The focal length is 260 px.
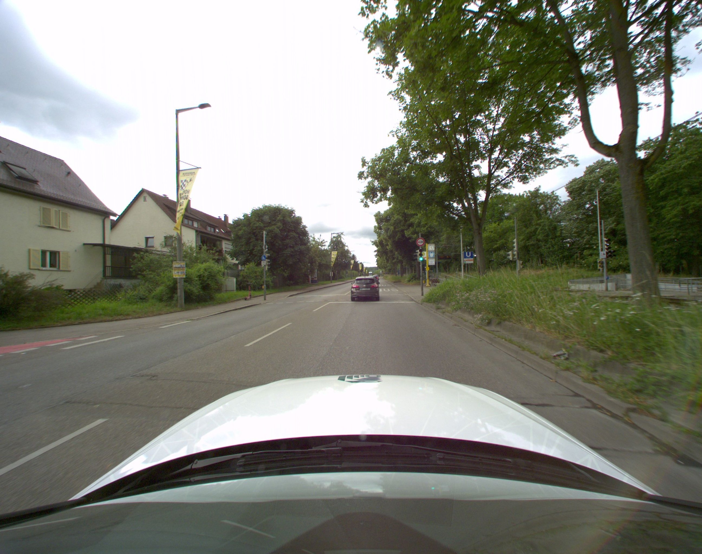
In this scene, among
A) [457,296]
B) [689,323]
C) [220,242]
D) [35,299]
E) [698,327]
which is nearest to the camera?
[698,327]

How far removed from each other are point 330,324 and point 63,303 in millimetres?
11617

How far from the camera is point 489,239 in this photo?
45.6m

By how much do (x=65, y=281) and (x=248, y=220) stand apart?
1512cm

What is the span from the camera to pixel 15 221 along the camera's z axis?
16354 millimetres

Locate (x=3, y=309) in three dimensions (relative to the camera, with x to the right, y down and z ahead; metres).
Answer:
(-12.85, 1.21, 9.58)

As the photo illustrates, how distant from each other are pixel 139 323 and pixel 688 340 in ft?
47.7

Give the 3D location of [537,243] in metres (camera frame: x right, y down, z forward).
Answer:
(21.54, -3.76, 31.21)

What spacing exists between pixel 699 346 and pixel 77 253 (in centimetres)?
2988

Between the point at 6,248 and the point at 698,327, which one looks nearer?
the point at 698,327

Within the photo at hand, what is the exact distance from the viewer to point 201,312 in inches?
517

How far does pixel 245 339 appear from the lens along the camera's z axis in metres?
6.81

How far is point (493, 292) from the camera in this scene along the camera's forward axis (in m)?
7.80

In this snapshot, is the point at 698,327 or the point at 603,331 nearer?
the point at 698,327

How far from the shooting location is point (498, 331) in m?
6.14

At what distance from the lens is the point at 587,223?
27356 millimetres

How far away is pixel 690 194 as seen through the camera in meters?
20.5

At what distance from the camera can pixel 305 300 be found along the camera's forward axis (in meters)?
17.9

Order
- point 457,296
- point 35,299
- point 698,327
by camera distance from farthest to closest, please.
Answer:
1. point 35,299
2. point 457,296
3. point 698,327

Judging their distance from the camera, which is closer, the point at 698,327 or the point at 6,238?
the point at 698,327

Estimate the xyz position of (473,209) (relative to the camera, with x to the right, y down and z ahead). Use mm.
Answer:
(5592, -3089, 12517)

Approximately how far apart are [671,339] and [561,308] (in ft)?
6.41

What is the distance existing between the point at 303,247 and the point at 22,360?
24.9 m
